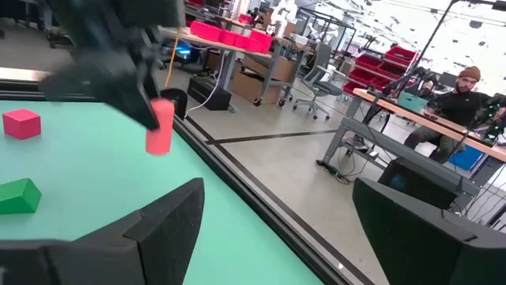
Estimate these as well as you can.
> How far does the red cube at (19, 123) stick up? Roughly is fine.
roughly 0.03 metres
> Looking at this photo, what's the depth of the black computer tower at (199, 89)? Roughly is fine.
roughly 2.99 metres
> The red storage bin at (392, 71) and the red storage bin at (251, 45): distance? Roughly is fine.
roughly 3.29 metres
